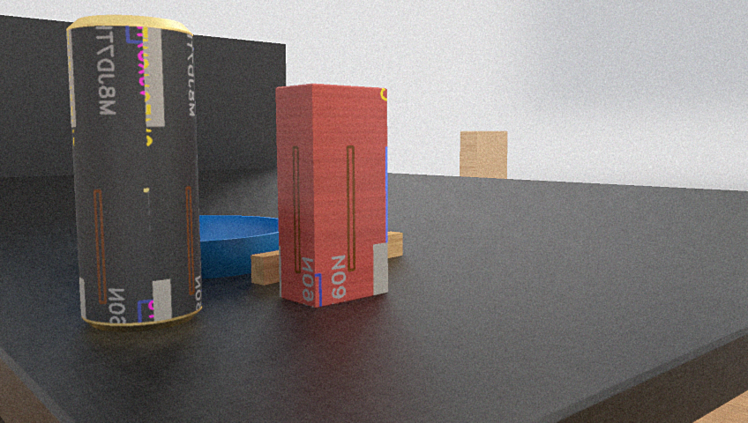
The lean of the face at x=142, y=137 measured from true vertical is 0°.
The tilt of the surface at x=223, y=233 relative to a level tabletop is 72°.
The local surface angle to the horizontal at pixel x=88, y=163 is 90°.
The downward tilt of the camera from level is 6°.
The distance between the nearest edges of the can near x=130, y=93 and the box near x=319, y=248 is 0.043 m.
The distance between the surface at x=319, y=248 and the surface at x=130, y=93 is 0.112 m.
